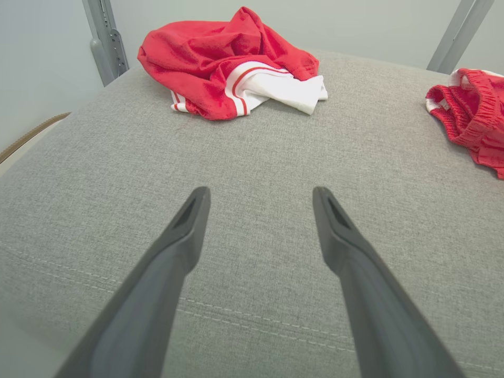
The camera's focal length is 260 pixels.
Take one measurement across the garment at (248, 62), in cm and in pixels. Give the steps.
Real span ≈ 20.2 cm
Opposite edges: (145, 69), (314, 58)
Span in pixels = √((314 − 145)² + (69 − 58)²) = 169 px
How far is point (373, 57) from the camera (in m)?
0.718
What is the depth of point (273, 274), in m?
0.183
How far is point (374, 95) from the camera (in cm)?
32.9
